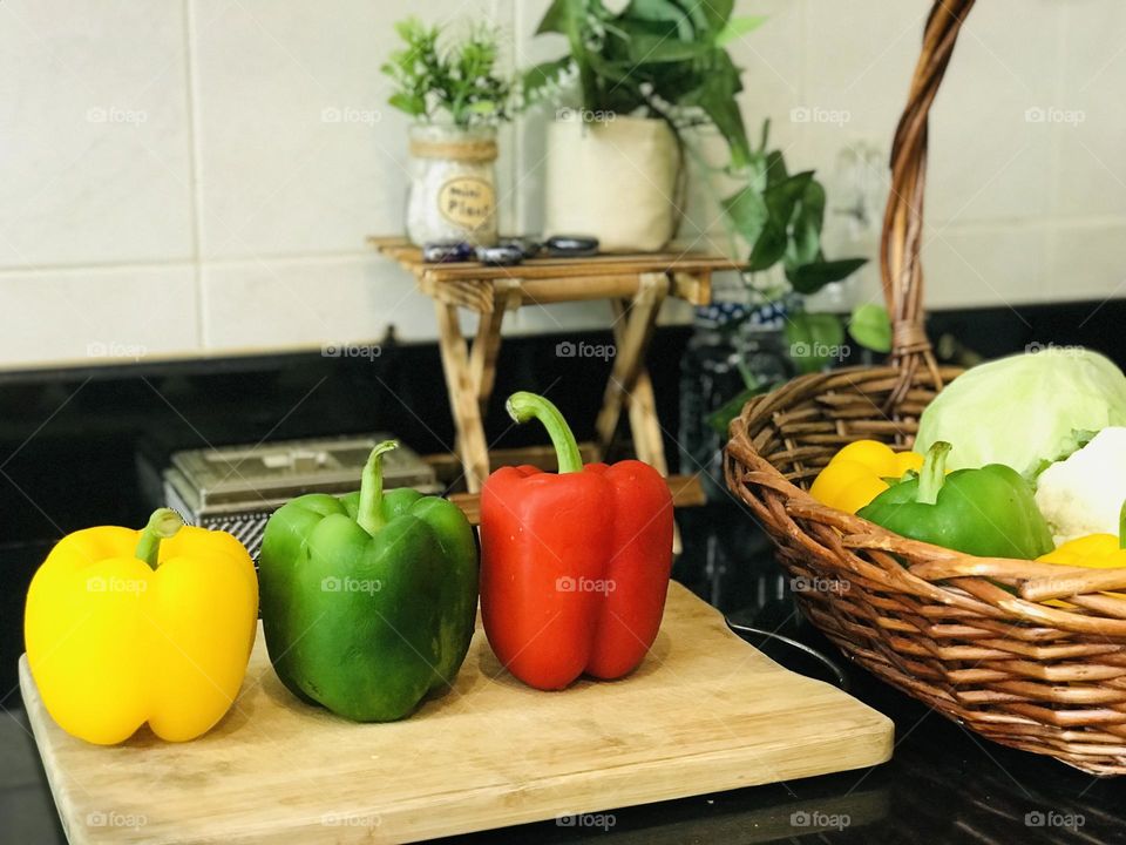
- farther target (the yellow bell pepper located at 141,628, the white ceramic planter located at 612,182): the white ceramic planter
- depth of the red bell pepper located at 572,560: 93.7 cm
- camera-to-green bell pepper located at 368,595 distance: 89.8 cm
